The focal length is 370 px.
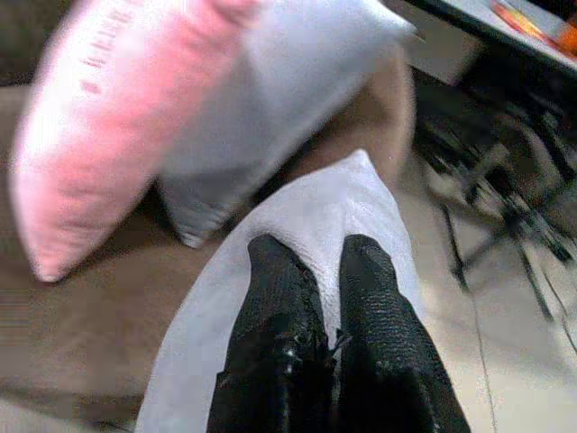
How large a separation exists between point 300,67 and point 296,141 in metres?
0.10

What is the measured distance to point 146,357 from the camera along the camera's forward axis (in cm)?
41.7

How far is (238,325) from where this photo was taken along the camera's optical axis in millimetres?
66

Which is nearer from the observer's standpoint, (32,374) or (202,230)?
(32,374)

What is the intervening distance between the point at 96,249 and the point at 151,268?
0.235ft

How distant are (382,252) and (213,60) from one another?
296mm

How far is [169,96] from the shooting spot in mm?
328

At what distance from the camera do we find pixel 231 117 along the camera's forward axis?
431mm

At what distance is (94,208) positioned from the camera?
39.0 cm

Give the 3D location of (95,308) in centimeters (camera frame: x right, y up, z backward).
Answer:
(-22.2, -11.1, -42.1)

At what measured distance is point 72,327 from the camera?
405 mm

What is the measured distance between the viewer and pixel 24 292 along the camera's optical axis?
16.05 inches

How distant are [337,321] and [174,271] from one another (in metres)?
0.45

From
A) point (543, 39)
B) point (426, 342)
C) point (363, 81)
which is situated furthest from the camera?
point (543, 39)

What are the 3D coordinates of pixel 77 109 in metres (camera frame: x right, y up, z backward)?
(-0.185, 0.091, -0.322)

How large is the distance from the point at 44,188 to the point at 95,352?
0.18m

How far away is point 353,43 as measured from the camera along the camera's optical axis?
0.40m

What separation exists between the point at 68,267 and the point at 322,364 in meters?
0.46

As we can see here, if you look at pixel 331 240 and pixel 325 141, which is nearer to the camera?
pixel 331 240

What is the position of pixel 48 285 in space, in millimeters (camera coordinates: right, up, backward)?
(-274, -84, -418)

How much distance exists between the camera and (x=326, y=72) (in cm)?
41.9

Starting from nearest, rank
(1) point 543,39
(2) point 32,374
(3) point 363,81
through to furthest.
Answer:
(2) point 32,374 → (3) point 363,81 → (1) point 543,39
